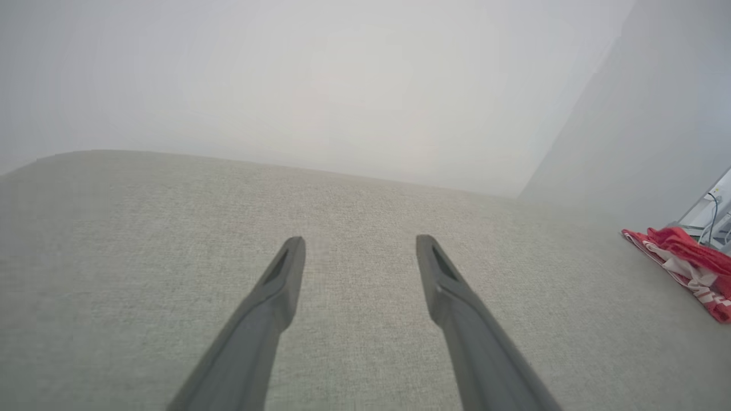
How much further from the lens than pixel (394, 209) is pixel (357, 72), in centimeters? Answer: 17.8
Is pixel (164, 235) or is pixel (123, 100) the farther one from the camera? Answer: pixel (123, 100)
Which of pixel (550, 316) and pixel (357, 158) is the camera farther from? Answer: pixel (357, 158)
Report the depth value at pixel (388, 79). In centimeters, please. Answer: 54.3
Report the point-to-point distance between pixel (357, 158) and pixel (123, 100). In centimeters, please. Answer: 44.0
